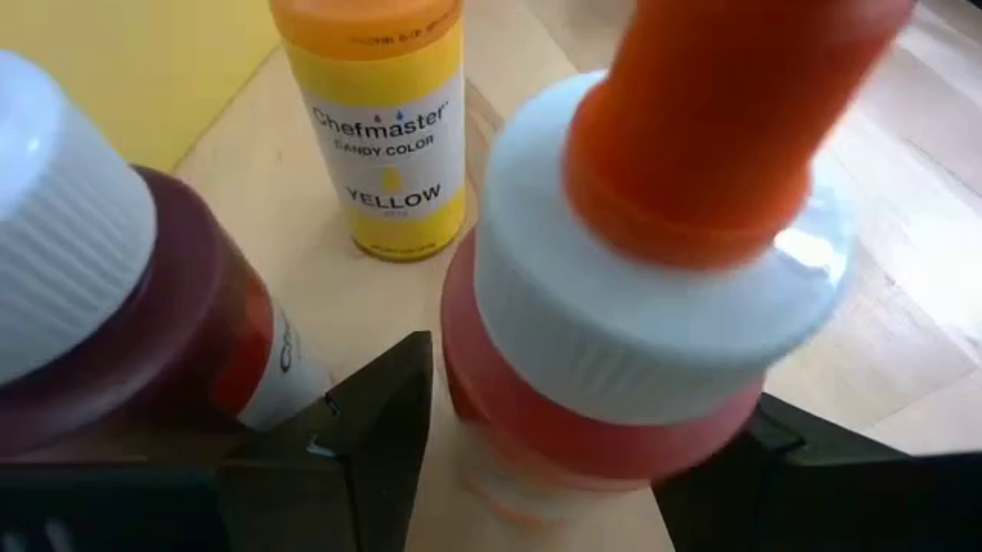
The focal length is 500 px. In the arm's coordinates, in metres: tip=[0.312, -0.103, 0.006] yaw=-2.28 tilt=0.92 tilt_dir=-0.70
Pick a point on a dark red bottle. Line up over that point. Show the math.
Dark red bottle: pixel (117, 307)
Where the gripper would land: (536, 358)
Gap right in the image ≈ -0.043 m
Gap up in the image ≈ -0.022 m (measured in the arm's xy plane; from this camera angle, the point appears above the landing spot)
Image right, in the arm's axes = (cos(yaw), sin(yaw)) = (cos(-2.28), sin(-2.28)) = (-0.651, -0.759)
Image up, in the arm's axes = (-sin(yaw), cos(yaw)) = (0.759, -0.651)
Move = gap right × image right + gap up × image up = -0.043 × (-0.651, -0.759) + (-0.022) × (0.759, -0.651) = (0.011, 0.047) m
Goal = tip + move = (0.312, -0.103) + (0.011, 0.047) = (0.323, -0.056) m
Length of the move = √(0.011² + 0.047²) = 0.048 m
Lined up before moving (within 0.02 m)? 0.048 ≥ 0.02, so no
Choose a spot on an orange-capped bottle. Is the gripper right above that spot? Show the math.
Orange-capped bottle: pixel (674, 244)
Where the gripper would land: (536, 358)
Gap right in the image ≈ 0.006 m
Gap up in the image ≈ -0.017 m (measured in the arm's xy plane; from this camera angle, the point appears above the landing spot)
Image right, in the arm's axes = (cos(yaw), sin(yaw)) = (cos(-2.28), sin(-2.28)) = (-0.651, -0.759)
Image up, in the arm's axes = (-sin(yaw), cos(yaw)) = (0.759, -0.651)
Move = gap right × image right + gap up × image up = 0.006 × (-0.651, -0.759) + (-0.017) × (0.759, -0.651) = (-0.017, 0.007) m
Goal = tip + move = (0.312, -0.103) + (-0.017, 0.007) = (0.295, -0.096) m
Length of the move = √((-0.017)² + 0.007²) = 0.018 m
Lined up (within 0.02 m)? 0.018 < 0.02, so yes
